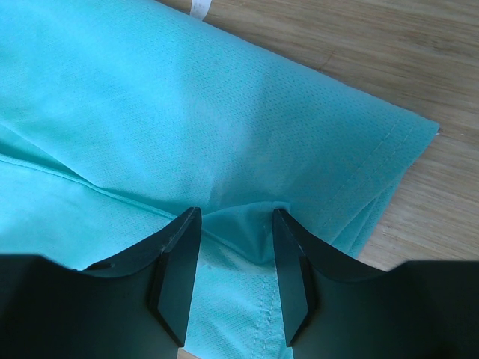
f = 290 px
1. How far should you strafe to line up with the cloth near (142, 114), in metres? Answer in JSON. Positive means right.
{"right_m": -0.048}
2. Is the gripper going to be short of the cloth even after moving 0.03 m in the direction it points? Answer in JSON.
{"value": true}
